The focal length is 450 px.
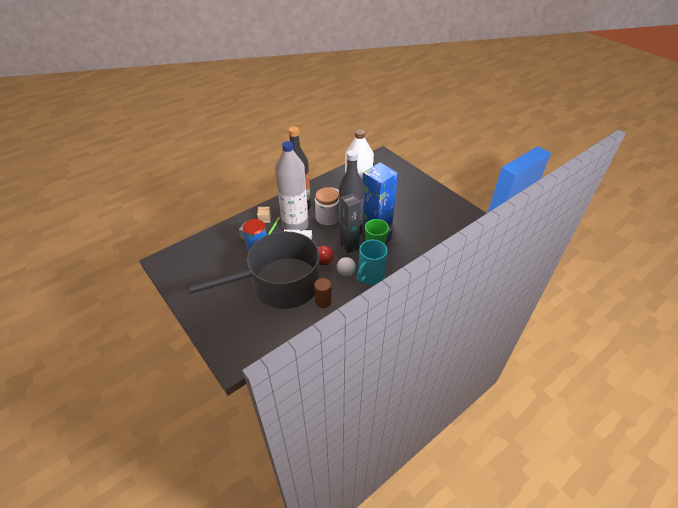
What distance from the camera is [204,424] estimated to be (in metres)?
1.861

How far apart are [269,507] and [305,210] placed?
1.092 metres

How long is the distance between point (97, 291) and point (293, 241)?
150.8 centimetres

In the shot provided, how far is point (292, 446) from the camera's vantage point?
899mm

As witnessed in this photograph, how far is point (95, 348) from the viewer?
6.923 feet

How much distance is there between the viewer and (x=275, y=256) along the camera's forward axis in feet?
4.541

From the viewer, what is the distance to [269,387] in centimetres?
69.4

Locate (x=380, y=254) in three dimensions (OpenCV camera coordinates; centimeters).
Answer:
(12.1, 0.1, 133.8)

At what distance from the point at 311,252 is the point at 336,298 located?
15.6 centimetres

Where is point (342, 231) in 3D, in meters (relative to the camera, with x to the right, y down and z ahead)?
(0.012, -0.069, 1.392)

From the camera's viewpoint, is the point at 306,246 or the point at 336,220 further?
the point at 336,220

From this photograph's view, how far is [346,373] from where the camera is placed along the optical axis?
85.6cm

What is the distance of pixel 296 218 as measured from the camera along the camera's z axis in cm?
144.1

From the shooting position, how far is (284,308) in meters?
1.275

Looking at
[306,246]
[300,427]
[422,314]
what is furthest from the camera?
[306,246]

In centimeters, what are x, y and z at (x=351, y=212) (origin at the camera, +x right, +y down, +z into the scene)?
(3.5, -11.9, 130.8)

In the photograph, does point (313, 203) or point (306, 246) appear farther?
point (313, 203)

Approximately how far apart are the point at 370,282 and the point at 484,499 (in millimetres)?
991

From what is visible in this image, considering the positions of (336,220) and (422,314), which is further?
(336,220)

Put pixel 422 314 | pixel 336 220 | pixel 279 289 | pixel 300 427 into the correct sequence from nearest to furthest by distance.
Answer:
pixel 300 427, pixel 422 314, pixel 279 289, pixel 336 220

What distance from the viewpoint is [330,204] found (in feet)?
4.750

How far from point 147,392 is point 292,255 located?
3.504 ft

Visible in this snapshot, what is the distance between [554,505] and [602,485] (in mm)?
215
